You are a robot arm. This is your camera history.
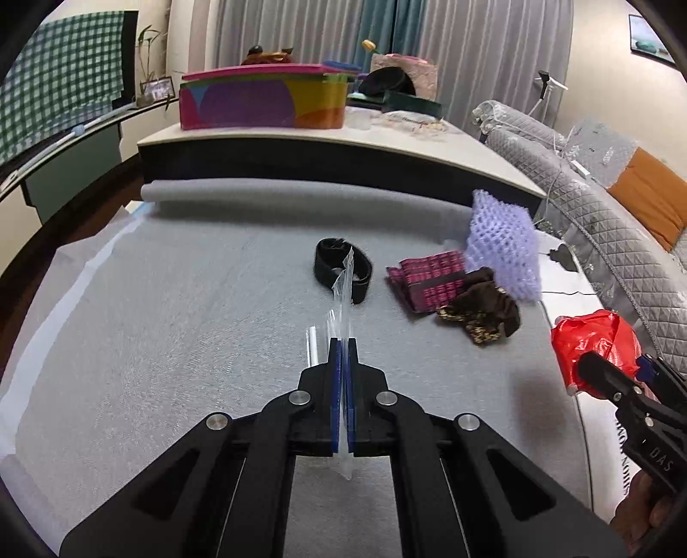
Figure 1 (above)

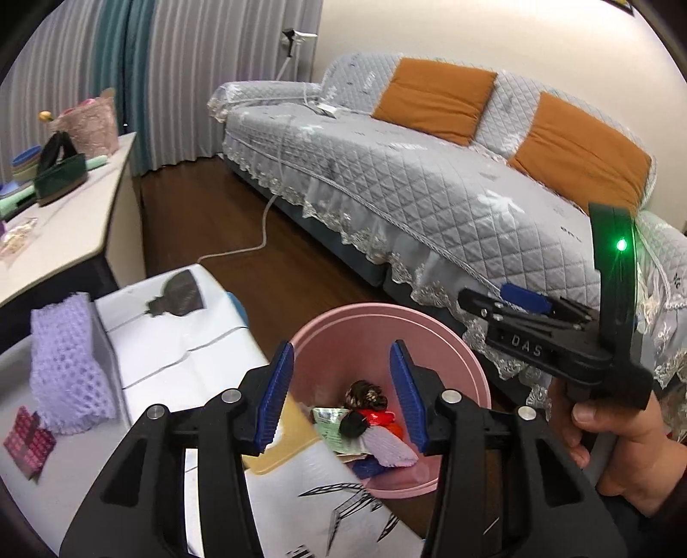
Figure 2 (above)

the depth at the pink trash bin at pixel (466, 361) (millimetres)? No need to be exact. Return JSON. {"estimate_mm": 310}
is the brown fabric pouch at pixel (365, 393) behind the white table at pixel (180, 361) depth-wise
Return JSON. {"estimate": true}
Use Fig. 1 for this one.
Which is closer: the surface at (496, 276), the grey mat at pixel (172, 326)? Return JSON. {"estimate": "grey mat at pixel (172, 326)"}
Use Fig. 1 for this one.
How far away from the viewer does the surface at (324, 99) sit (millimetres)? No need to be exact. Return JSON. {"estimate_mm": 263}
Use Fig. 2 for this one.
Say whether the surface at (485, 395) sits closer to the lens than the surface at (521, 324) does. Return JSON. {"estimate": false}
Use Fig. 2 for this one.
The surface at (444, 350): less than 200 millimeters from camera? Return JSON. {"estimate": false}
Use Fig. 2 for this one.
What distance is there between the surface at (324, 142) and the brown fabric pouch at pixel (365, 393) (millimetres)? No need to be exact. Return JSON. {"estimate_mm": 621}
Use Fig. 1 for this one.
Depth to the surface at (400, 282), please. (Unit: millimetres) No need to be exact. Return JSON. {"estimate_mm": 232}
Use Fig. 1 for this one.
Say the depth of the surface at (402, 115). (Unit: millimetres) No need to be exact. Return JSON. {"estimate_mm": 331}
